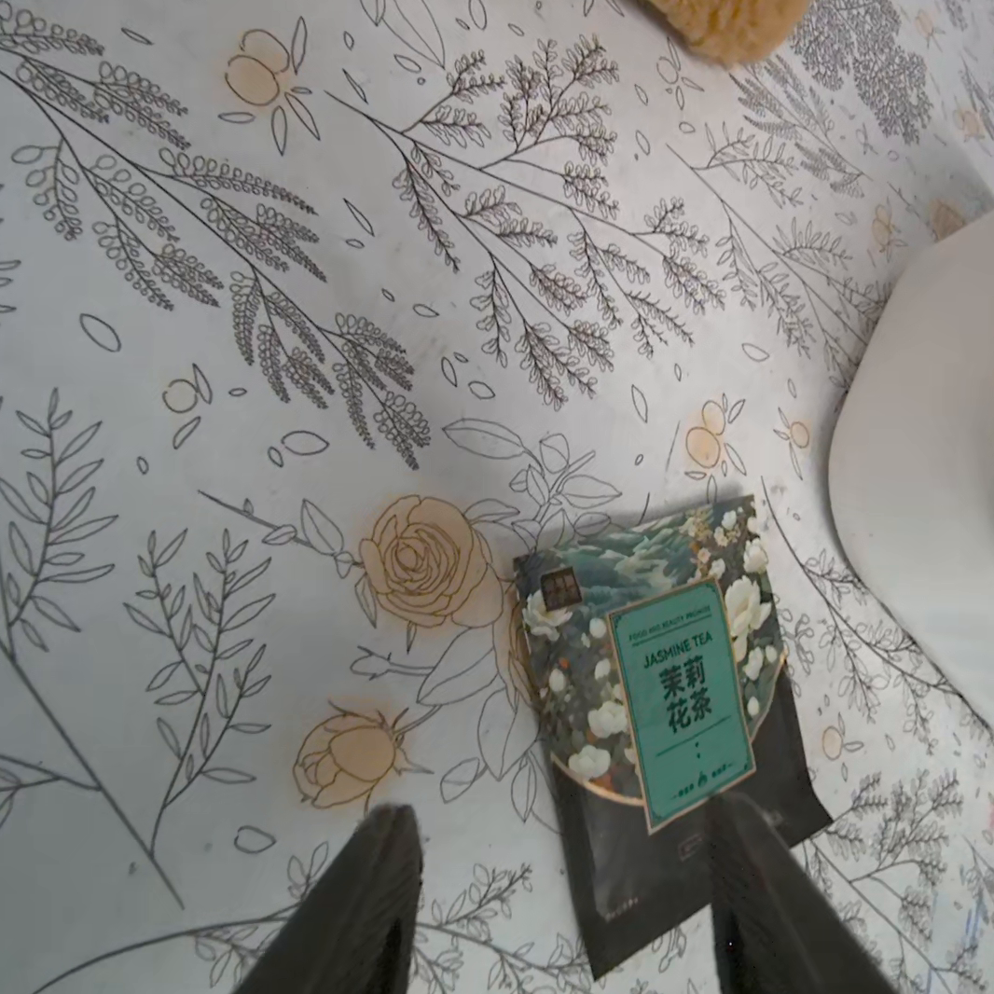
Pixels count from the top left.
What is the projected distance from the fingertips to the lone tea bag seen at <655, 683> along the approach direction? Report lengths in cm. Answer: 5.4 centimetres.
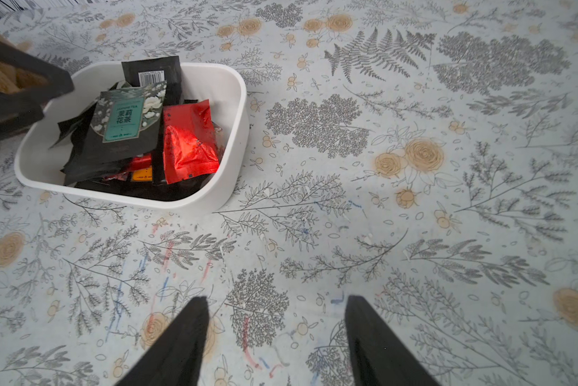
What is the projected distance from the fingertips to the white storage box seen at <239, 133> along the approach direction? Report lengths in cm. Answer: 17.0 centimetres.
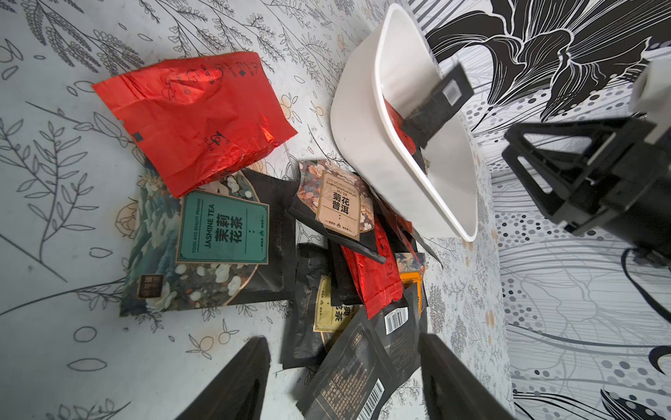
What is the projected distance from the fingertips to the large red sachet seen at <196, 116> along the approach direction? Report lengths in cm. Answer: 6.6 centimetres.
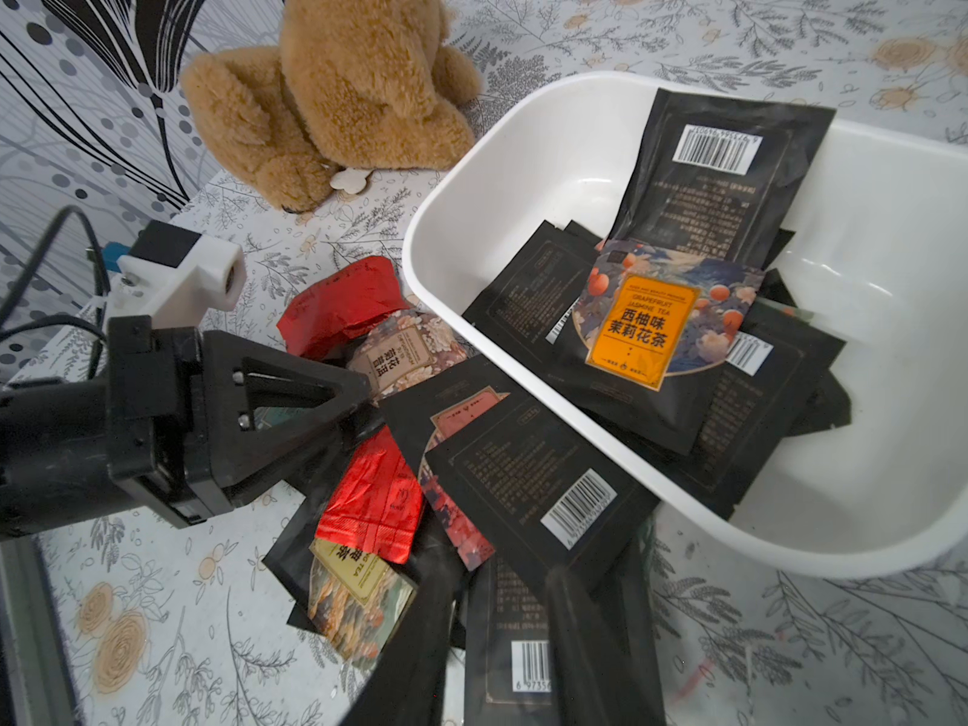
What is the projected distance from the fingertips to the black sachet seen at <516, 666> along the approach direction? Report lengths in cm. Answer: 3.4 centimetres.
